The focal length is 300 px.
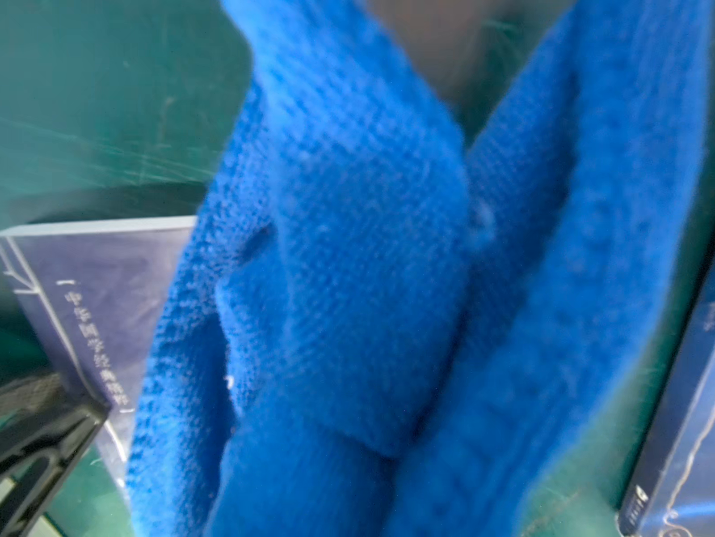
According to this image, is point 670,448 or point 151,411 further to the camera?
point 670,448

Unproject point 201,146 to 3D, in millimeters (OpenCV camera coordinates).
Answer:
(-40, -29, 78)

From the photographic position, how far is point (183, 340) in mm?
75

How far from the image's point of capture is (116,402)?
10.5 centimetres

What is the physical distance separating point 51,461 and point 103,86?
9.8cm

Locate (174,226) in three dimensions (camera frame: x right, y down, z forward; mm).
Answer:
(-50, -11, 83)

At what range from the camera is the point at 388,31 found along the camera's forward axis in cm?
6.7

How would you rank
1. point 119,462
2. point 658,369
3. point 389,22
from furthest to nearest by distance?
point 119,462 > point 658,369 > point 389,22

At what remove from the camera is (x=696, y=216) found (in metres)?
0.076

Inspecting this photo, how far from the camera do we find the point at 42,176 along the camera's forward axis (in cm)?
8.3

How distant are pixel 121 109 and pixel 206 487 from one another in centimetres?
9.3

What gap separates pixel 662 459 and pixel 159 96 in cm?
18.8

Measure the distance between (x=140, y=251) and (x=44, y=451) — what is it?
0.198ft

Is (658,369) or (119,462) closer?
(658,369)

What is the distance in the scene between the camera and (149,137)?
78 mm

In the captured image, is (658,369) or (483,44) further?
(658,369)

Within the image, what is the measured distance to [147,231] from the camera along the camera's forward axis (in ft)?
0.272

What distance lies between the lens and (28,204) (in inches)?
3.38

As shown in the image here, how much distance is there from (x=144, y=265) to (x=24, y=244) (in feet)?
0.106

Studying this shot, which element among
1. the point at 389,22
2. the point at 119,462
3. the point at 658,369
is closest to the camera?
the point at 389,22

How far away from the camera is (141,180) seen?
81 millimetres

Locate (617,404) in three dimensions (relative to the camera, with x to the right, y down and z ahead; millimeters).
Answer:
(90, 44, 102)

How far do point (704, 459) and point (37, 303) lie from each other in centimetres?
21.9
